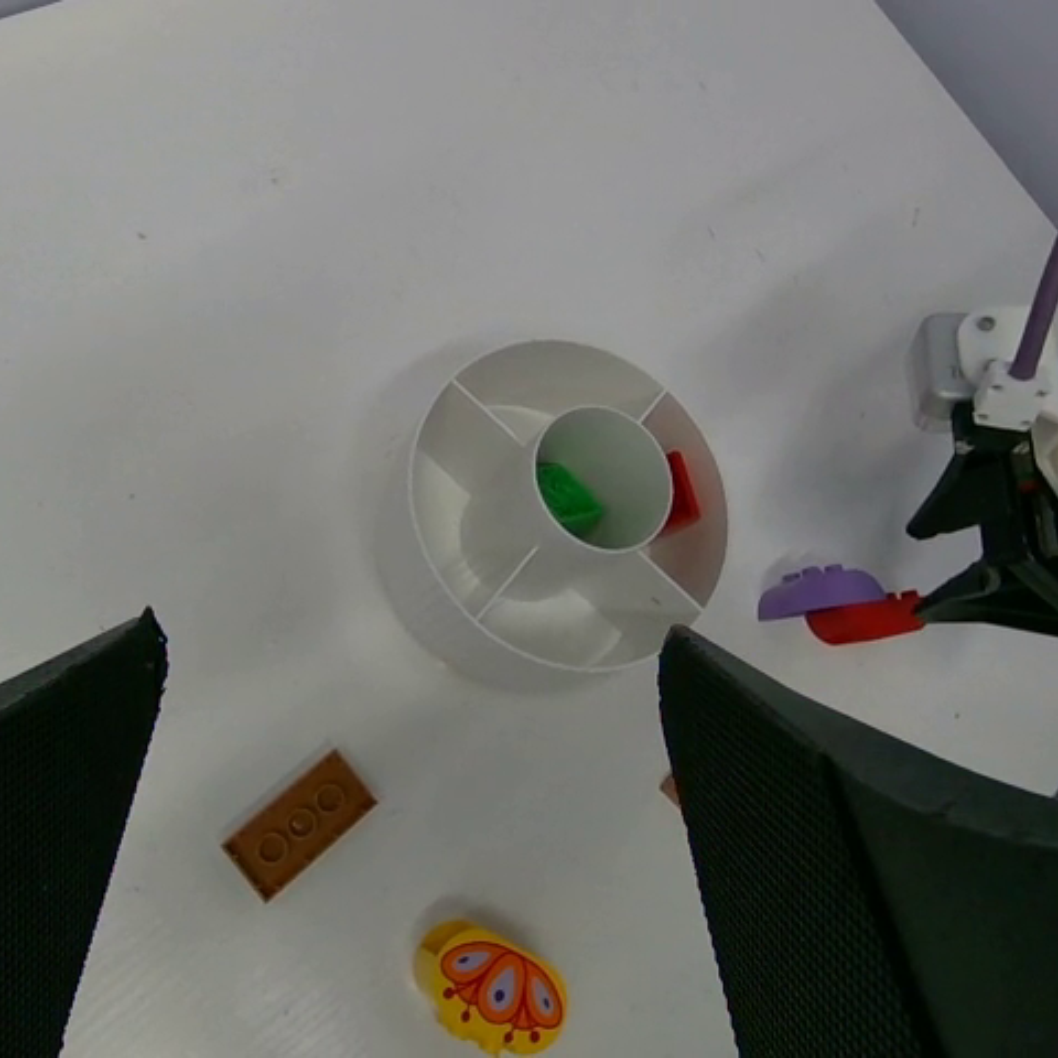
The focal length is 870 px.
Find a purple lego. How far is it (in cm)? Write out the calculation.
Position in the image: (812, 589)
Endpoints: (762, 599), (872, 578)
Size in the image = sqrt((872 - 762)^2 + (599 - 578)^2) = 112 px
True size ≈ 6.0 cm
Distance = focal length * true size / size in the image = 870 * 6.0 / 112 = 46.6 cm
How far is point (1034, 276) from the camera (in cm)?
63.5
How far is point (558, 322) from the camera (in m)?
0.503
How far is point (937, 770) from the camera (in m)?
0.086
